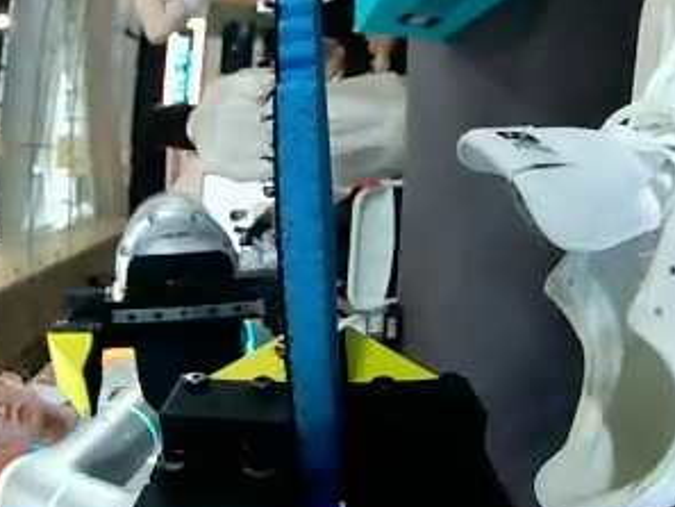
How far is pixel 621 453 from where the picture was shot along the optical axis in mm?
185

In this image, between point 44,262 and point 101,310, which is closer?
point 101,310

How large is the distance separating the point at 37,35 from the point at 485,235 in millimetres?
6752

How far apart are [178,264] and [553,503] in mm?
236

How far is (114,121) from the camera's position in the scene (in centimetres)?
624.8

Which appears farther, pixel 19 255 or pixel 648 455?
pixel 19 255

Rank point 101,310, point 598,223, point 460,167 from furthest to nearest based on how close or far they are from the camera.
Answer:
point 460,167, point 101,310, point 598,223

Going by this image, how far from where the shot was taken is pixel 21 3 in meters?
4.69

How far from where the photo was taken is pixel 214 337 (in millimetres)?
266

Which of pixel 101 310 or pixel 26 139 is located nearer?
pixel 101 310

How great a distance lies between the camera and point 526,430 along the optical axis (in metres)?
0.44

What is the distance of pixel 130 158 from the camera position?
21.388 feet

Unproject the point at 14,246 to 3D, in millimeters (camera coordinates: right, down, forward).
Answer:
(-4360, 122, 5476)

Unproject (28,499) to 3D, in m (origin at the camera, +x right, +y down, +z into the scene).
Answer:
(-0.320, 0.286, 0.389)

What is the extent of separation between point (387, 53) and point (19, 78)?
5658 millimetres

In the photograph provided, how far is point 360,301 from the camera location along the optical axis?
155.3cm

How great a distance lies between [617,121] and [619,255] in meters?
0.06

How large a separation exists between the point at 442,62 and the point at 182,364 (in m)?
0.61

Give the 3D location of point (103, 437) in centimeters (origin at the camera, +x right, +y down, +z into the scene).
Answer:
(-28.9, 24.9, 52.9)

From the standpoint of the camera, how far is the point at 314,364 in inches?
3.05

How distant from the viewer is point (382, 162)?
1635 millimetres

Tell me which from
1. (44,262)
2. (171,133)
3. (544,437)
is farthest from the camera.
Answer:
(44,262)

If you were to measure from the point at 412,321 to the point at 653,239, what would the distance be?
0.73 m
